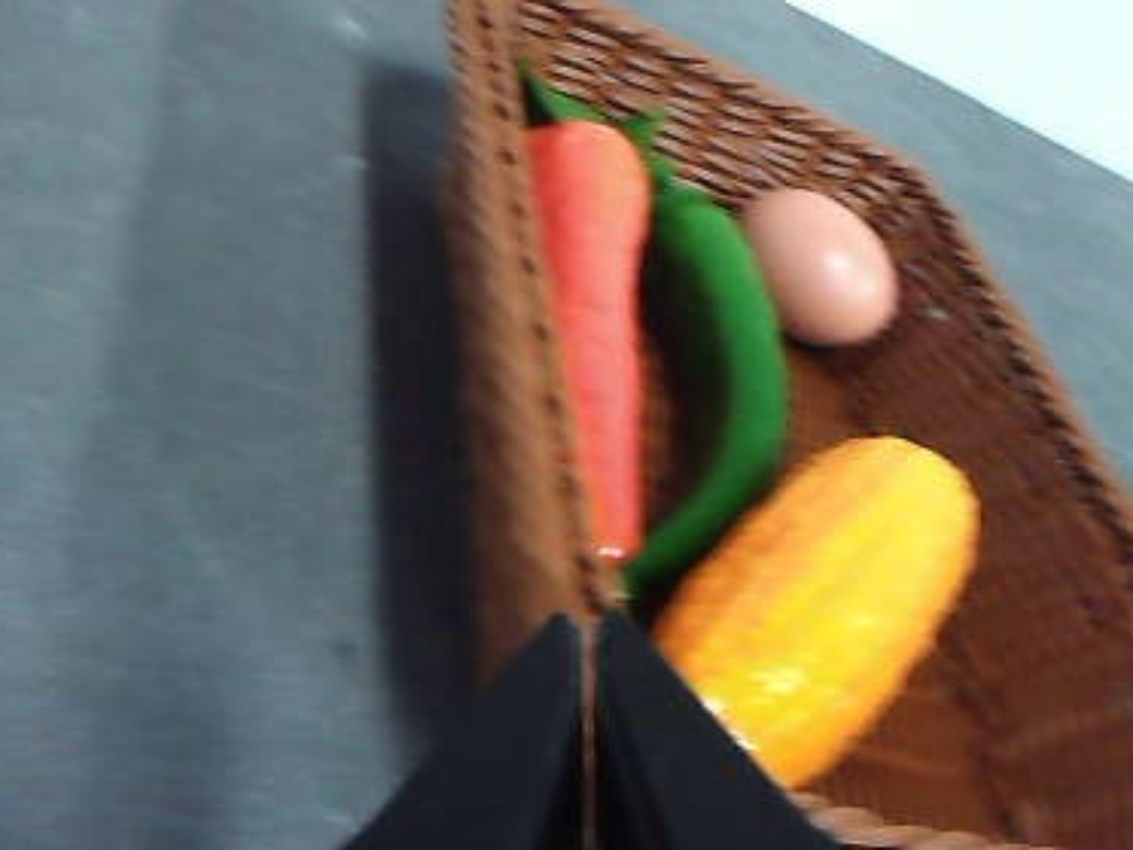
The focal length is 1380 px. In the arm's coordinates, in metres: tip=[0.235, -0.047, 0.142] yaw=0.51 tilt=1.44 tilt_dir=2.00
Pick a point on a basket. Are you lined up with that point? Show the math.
Basket: pixel (1131, 757)
Where the gripper would land if lowered vertically: below the image
Offset right in the image ~ 0.189 m
Offset up in the image ~ 0.139 m
Image right, in the arm's axes = (cos(yaw), sin(yaw)) = (cos(0.51), sin(0.51)) = (0.873, 0.488)
Image up, in the arm's axes = (-sin(yaw), cos(yaw)) = (-0.488, 0.873)
Move = offset right * image right + offset up * image up = 0.189 * (0.873, 0.488) + 0.139 * (-0.488, 0.873) = (0.097, 0.214) m
Goal = tip + move = (0.235, -0.047) + (0.097, 0.214) = (0.332, 0.167) m
Distance to move = sqrt(0.097**2 + 0.214**2) = 0.235 m
Lined up (within 0.02 m)? 0.235 >= 0.02, so no
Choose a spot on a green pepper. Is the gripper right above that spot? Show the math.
Green pepper: pixel (726, 364)
Where the gripper would land if lowered vertically: below the image
Offset right in the image ~ 0.081 m
Offset up in the image ~ 0.221 m
Image right, in the arm's axes = (cos(yaw), sin(yaw)) = (cos(0.51), sin(0.51)) = (0.873, 0.488)
Image up, in the arm's axes = (-sin(yaw), cos(yaw)) = (-0.488, 0.873)
Move = offset right * image right + offset up * image up = 0.081 * (0.873, 0.488) + 0.221 * (-0.488, 0.873) = (-0.037, 0.232) m
Goal = tip + move = (0.235, -0.047) + (-0.037, 0.232) = (0.198, 0.185) m
Distance to move = sqrt((-0.037)**2 + 0.232**2) = 0.235 m
Lined up (within 0.02 m)? 0.235 >= 0.02, so no
